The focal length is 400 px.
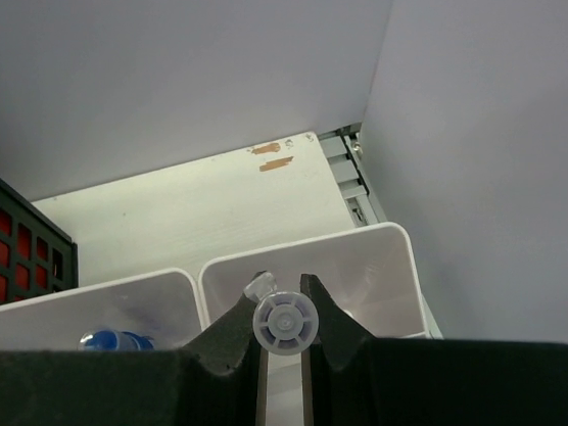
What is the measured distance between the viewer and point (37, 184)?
12.96 inches

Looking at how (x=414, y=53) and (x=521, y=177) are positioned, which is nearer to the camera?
(x=521, y=177)

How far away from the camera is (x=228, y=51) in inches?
10.95

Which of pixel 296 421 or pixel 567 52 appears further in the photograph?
pixel 296 421

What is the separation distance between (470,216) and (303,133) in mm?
175

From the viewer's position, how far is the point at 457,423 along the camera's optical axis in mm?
30

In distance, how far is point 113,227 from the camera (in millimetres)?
334

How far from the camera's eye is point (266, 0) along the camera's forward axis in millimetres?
255

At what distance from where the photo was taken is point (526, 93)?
190 mm

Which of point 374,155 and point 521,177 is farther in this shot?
point 374,155

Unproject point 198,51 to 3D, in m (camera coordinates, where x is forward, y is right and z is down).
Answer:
(0.271, -0.057, -0.108)

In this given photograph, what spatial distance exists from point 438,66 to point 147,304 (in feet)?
0.720

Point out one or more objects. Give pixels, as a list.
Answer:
- clear compartment box (365, 266)

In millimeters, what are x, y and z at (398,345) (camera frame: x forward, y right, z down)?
(35, 10, 12)

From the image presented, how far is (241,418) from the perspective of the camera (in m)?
0.062

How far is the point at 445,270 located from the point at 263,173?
17.1 centimetres

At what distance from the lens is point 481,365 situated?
33mm

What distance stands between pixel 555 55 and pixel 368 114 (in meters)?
0.209
